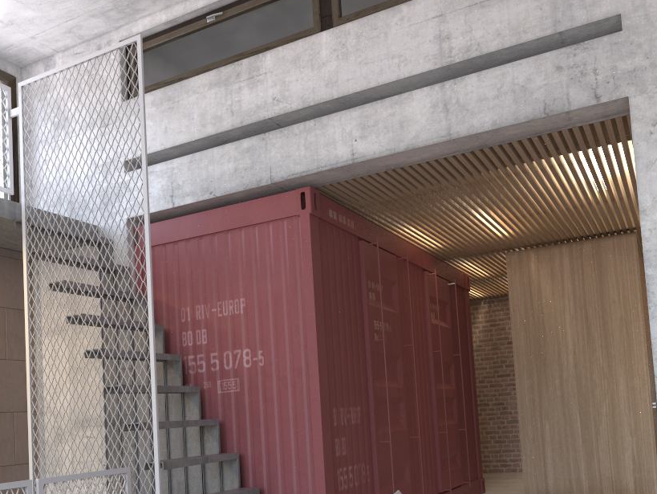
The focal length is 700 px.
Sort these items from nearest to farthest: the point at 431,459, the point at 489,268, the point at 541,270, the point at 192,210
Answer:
the point at 192,210 → the point at 431,459 → the point at 541,270 → the point at 489,268

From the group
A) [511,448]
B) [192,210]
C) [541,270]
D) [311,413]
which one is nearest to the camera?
[311,413]

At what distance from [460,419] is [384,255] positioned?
3009 mm

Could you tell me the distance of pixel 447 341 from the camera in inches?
349

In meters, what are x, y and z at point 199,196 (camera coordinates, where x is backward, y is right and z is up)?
(-6.35, -1.14, 0.44)

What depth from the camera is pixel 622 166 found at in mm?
6260

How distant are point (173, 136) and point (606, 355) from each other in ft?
17.7

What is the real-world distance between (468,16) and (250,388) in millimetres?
3318

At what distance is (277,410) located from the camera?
226 inches

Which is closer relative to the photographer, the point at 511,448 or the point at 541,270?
the point at 541,270

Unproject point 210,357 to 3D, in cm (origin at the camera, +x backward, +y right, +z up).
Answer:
(-614, -104, -96)

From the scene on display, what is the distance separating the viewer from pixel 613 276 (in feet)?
27.5

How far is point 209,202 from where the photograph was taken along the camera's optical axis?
6.39m

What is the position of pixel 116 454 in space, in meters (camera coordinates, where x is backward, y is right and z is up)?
(-6.28, -1.98, -1.91)

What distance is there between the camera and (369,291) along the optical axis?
6.87 metres

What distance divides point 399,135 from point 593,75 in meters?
1.37

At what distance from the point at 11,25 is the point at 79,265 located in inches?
96.5

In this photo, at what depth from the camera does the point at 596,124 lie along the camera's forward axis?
5320 mm

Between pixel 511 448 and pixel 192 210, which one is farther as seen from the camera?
pixel 511 448

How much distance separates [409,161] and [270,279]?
148 cm

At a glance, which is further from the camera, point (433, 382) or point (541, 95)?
point (433, 382)

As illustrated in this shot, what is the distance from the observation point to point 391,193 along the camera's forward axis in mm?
6529

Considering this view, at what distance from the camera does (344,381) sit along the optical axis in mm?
6081
